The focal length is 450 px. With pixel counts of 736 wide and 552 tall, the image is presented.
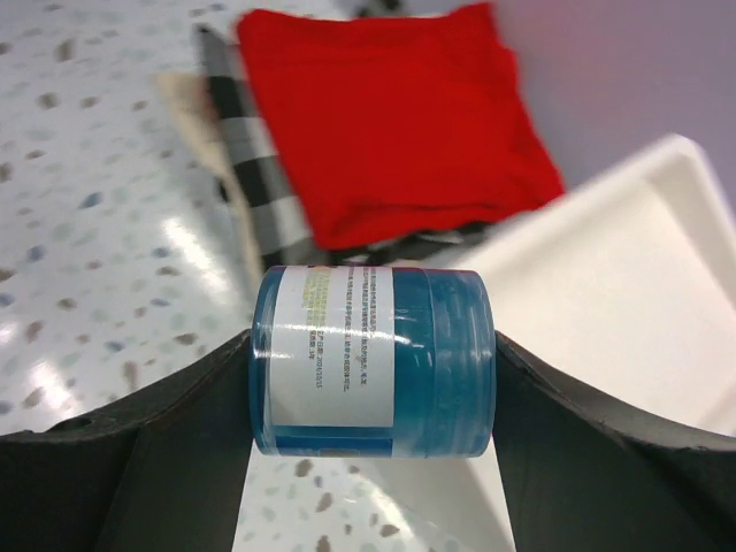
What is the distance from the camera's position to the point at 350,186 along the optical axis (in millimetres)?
387

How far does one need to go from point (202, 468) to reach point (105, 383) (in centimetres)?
41.1

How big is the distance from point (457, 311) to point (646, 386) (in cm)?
25.0

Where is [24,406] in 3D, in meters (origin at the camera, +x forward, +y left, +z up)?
(0.409, 0.323, -0.113)

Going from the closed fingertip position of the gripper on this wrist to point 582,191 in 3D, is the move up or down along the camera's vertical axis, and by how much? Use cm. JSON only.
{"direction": "up", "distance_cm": 7.6}

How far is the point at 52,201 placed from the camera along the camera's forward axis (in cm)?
45.8

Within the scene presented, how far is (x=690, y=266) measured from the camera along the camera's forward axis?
0.342 metres

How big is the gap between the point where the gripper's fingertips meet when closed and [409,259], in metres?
0.284

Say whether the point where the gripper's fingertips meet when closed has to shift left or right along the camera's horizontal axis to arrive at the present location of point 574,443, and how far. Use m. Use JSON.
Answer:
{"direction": "right", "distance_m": 0.036}

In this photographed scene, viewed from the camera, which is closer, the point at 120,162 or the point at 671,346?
the point at 671,346

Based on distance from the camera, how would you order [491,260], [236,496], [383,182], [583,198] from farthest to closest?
1. [383,182]
2. [583,198]
3. [491,260]
4. [236,496]

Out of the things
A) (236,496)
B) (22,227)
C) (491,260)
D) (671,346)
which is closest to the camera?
(236,496)

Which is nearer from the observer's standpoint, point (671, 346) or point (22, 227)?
point (671, 346)

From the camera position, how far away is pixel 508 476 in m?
0.118

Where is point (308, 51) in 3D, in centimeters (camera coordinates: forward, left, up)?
(43.3, 6.6, 22.3)

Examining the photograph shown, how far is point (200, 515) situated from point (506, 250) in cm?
21.2

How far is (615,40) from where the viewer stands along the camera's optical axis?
410 mm

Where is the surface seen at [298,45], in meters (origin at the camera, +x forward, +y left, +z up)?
(0.428, 0.075, 0.226)

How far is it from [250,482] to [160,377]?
5.37 inches

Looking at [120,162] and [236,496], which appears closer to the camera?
[236,496]

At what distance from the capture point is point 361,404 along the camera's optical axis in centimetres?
11.7

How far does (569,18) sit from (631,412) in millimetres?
466

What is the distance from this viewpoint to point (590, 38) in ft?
1.395

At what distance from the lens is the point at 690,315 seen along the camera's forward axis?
331 millimetres

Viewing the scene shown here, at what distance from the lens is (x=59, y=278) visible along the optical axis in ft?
1.451

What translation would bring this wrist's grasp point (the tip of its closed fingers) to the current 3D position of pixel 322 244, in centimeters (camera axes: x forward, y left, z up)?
(21.5, 4.3, 4.9)

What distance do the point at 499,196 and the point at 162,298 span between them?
365mm
